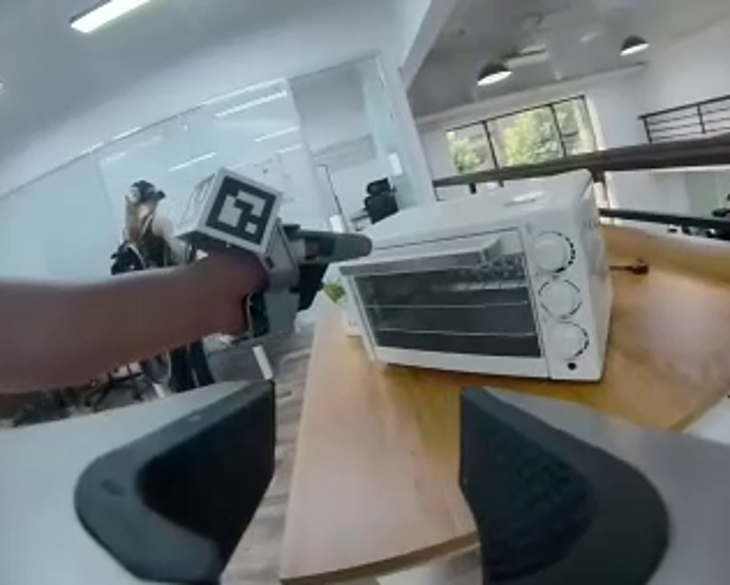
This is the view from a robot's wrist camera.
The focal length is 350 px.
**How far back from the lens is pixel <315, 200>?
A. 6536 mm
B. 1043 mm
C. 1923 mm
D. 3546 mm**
D

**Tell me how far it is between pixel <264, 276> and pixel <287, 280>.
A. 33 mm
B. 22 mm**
B

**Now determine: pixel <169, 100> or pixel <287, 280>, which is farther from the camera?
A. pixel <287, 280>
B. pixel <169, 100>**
B

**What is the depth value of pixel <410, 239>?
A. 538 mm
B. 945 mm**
A

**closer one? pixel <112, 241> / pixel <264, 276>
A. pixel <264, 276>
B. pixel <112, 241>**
A

